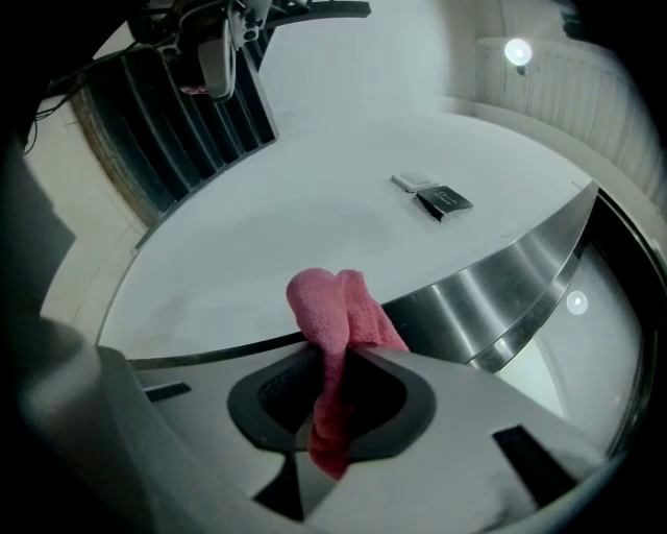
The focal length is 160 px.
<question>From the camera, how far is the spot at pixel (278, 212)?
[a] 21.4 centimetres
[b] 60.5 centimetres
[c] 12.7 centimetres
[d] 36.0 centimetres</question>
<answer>d</answer>
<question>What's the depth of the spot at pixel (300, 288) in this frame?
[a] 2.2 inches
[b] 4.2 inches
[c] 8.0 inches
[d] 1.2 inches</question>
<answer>b</answer>
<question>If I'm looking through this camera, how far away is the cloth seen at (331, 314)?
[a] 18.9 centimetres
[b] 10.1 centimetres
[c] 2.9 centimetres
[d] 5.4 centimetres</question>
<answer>b</answer>
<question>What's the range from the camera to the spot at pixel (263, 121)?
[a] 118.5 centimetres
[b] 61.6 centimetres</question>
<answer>a</answer>
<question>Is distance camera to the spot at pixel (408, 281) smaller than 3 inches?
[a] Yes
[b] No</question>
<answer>b</answer>
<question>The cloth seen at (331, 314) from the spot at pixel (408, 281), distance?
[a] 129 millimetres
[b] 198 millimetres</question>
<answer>a</answer>
